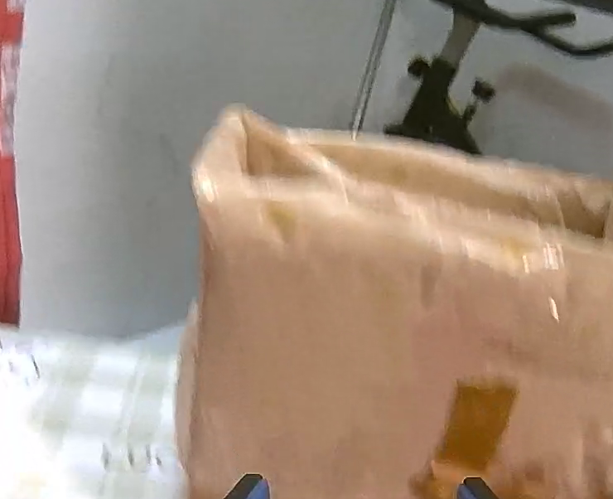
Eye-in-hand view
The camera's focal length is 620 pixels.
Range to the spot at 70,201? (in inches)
45.7 inches.
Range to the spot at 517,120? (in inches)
58.2 inches.
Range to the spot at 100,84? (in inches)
44.2 inches.
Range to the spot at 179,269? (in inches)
57.0 inches.
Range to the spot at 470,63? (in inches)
60.5 inches.
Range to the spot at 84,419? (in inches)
16.3 inches.
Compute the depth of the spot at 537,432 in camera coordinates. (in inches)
9.7 inches.
